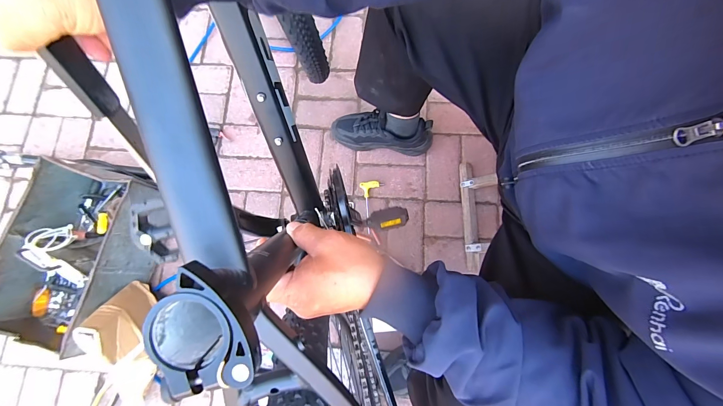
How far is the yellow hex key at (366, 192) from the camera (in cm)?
91.5
